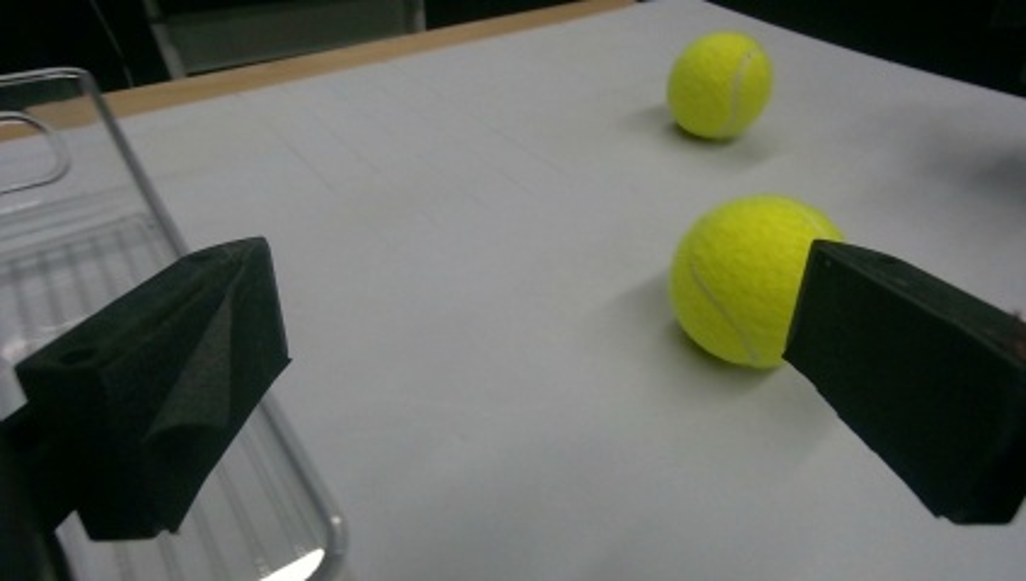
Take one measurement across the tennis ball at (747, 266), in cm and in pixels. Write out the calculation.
Actual span ≈ 6.5 cm
Opposite edges: (709, 349), (781, 196)
Apparent span = sqrt((781 - 709)^2 + (349 - 196)^2) = 169 px
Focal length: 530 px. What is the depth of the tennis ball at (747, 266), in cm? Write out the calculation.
Distance = focal length * actual span / apparent span = 530 * 6.5 / 169 = 20.4 cm
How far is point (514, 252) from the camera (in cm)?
26.2
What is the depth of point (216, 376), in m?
0.072
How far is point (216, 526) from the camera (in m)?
0.156
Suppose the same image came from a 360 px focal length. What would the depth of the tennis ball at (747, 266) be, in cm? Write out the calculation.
Distance = focal length * actual span / apparent span = 360 * 6.5 / 169 = 13.8 cm
